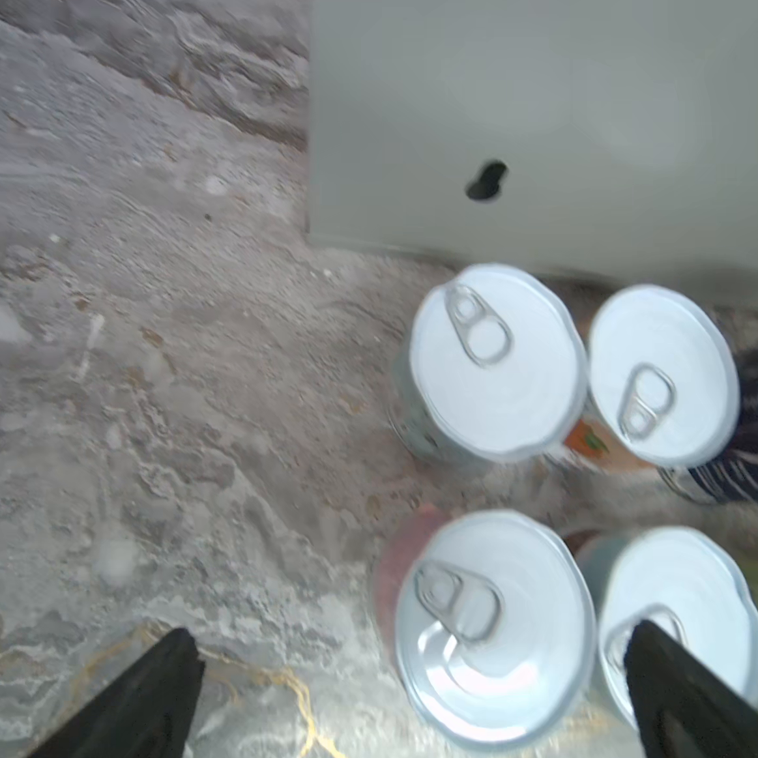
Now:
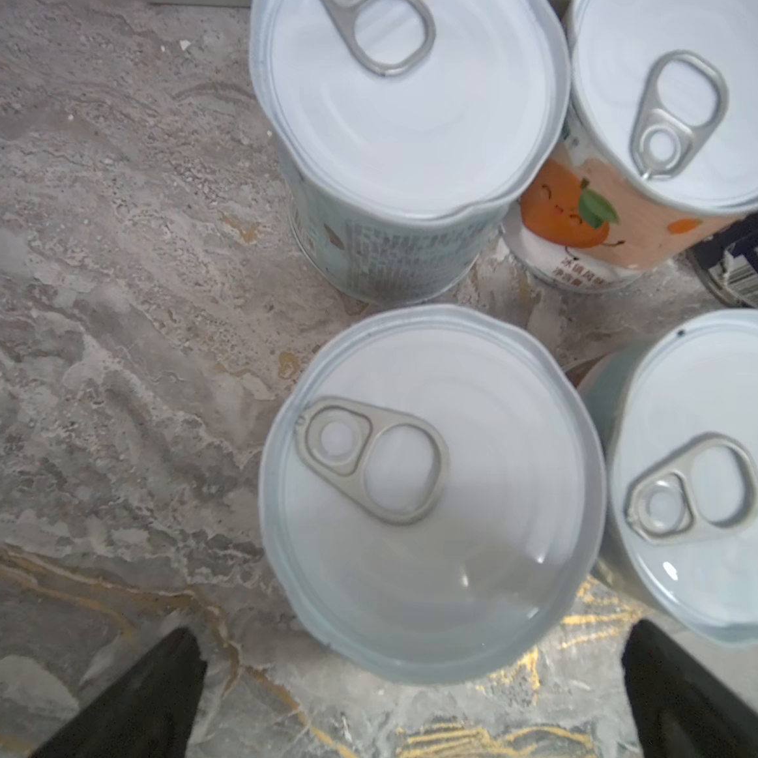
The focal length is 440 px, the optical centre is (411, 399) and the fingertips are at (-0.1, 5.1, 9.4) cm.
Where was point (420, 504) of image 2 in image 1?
[485, 633]
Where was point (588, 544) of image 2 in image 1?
[585, 675]
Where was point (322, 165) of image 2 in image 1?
[441, 412]
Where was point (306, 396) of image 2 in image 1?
[423, 558]
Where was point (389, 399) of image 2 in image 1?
[474, 572]
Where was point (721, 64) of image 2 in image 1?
[673, 375]
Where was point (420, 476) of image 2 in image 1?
[486, 617]
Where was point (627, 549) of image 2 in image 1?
[606, 676]
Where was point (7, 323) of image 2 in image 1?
[183, 454]
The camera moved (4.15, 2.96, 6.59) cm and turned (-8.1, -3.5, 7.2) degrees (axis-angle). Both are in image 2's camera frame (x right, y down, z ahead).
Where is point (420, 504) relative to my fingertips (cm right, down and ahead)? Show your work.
Same point in image 1: (485, 633)
Lens distortion: small
Corrected for the turn = (485, 633) rotated by (8.1, 3.5, -7.2) degrees = (531, 549)
Parallax in x = 531 − 420 = 111 px
Pixels from centre = 531 − 411 = 120 px
Depth = (focal length × move right − pixels from centre × move ahead) ÷ parallax = (440 × 4.15 − 120 × 6.59) ÷ 111 = (1826 − 790.8) ÷ 111 = 1035.2 ÷ 111 = 9.3 cm
Right of the camera = (x − centre x) × depth ÷ focal length = (420 − 411) × 9.3 ÷ 440 = 0.2 cm
Down from the camera = (y − centre y) × depth ÷ focal length = (504 − 399) × 9.3 ÷ 440 = 2.2 cm
Offset = (right, down, depth) − fingertips = (0.2, 2.2, 9.3) − (-0.1, 5.1, 9.4) = (0.3, -2.9, -0.1) cm
If I closed now, would that point be between the fingertips? no
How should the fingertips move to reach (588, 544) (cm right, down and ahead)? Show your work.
Same point in image 1: (585, 675)
Lens distortion: small
Corrected for the turn = (585, 675) rotated by (8.1, 3.5, -7.2) degrees = (632, 577)
Parallax in x = 632 − 588 = 44 px
Pixels from centre = 632 − 411 = 221 px
Depth = (focal length × move right − pixels from centre × move ahead) ÷ parallax = (440 × 4.15 − 221 × 6.59) ÷ 44 = (1826 − 1456.39) ÷ 44 = 369.61 ÷ 44 = 8.4 cm
Right of the camera ≈ 3.4 cm
Down from the camera ≈ 2.6 cm
Offset = (right, down, depth) − fingertips = (3.4, 2.6, 8.4) − (-0.1, 5.1, 9.4) = (3.5, -2.5, -1.0) cm
If I closed now, would that point be between the fingertips? no
